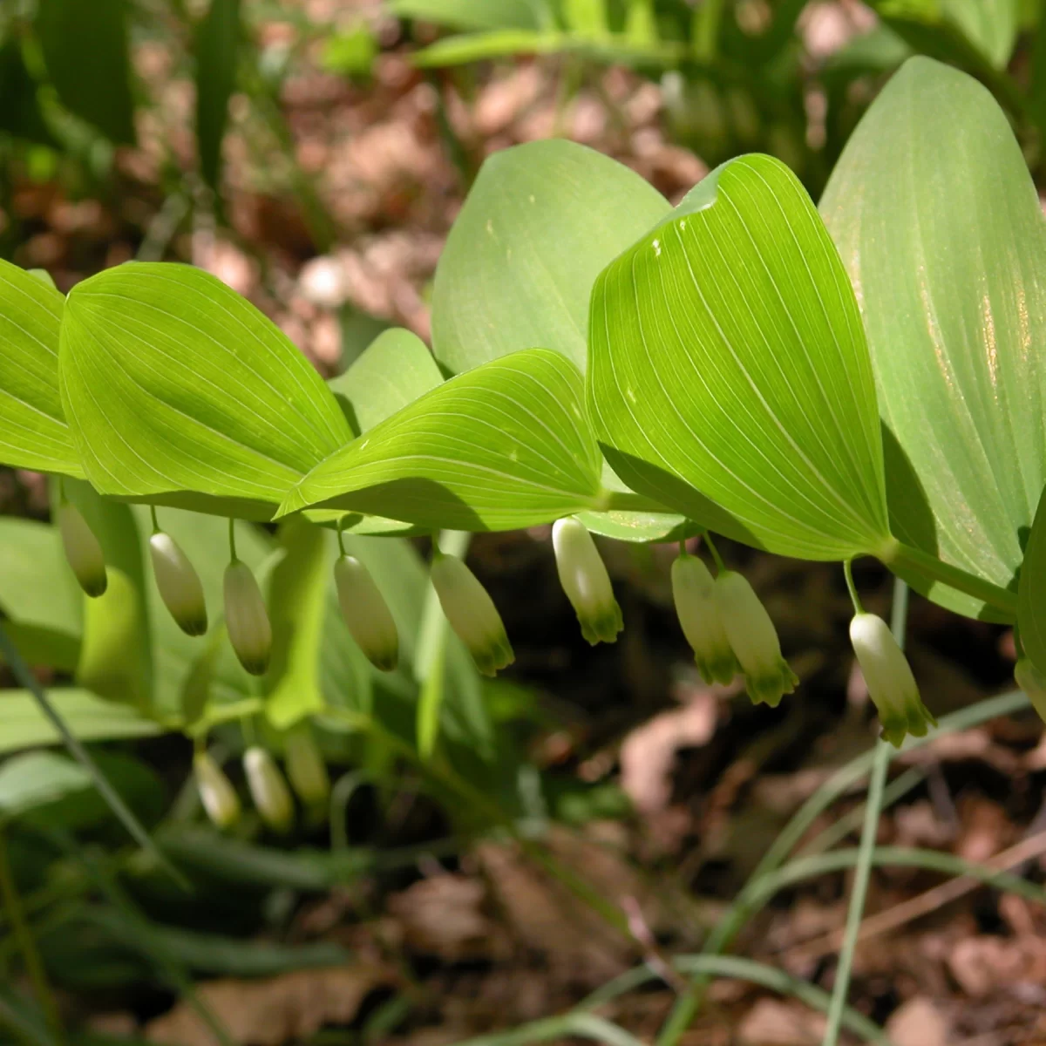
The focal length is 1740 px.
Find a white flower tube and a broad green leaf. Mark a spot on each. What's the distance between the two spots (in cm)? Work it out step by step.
White flower tube: pixel (888, 679), depth ~ 25.3 cm
Broad green leaf: pixel (743, 370), depth ~ 23.4 cm
Difference in the image plane ~ 4.9 cm
Depth difference = 25.3 - 23.4 = 1.9 cm
Straight-line distance = sqrt(difference in the image plane**2 + depth difference**2) = sqrt(4.9**2 + 1.9**2) = 5.3 cm
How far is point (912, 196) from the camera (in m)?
0.268
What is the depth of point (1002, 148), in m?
0.261
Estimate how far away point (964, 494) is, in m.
0.257
